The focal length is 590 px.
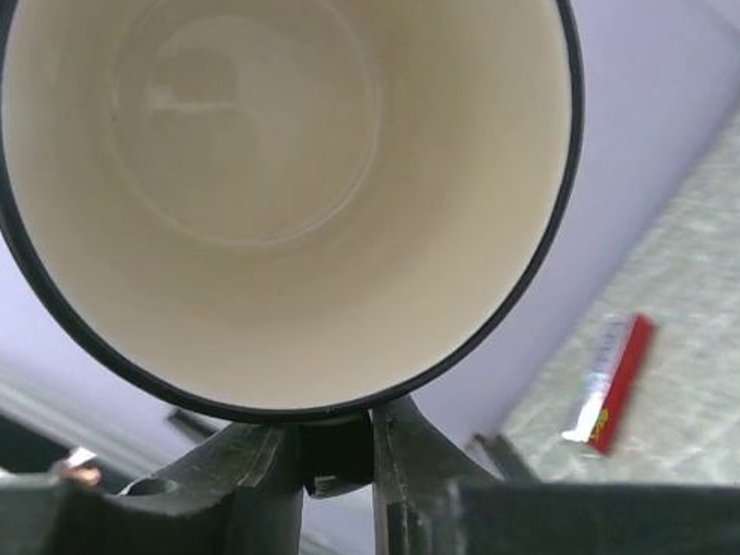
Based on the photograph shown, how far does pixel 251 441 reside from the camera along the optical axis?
0.091 meters

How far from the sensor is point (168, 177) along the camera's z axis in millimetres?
117

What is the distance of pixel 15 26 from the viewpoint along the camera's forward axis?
7.9 cm

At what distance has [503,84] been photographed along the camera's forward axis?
11.3 centimetres

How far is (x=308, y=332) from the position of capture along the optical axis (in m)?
0.114

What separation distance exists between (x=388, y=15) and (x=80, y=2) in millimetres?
55

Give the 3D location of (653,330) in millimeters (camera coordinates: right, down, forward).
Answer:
(364, 69, 758)

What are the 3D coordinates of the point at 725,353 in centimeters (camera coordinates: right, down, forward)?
(38.7, 8.3, 64.0)

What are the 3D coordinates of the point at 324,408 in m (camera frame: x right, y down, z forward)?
(-0.008, 0.022, 0.100)

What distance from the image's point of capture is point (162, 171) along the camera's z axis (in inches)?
4.56

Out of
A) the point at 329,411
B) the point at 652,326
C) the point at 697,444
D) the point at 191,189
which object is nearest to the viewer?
the point at 329,411

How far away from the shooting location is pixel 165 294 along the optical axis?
0.354 ft

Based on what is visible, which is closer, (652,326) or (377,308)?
(377,308)

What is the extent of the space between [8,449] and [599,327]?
97.1 centimetres

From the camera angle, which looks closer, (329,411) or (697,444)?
(329,411)

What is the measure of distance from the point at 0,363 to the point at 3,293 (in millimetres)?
108

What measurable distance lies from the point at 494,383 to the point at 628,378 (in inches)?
10.02

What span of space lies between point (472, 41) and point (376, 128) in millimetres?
28

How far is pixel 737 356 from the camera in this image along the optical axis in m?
0.623

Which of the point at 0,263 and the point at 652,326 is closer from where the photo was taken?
the point at 652,326

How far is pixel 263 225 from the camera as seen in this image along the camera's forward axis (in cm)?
12.9

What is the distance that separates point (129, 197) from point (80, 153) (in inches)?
0.51

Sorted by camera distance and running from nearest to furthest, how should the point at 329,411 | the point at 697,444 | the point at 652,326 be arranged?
1. the point at 329,411
2. the point at 697,444
3. the point at 652,326
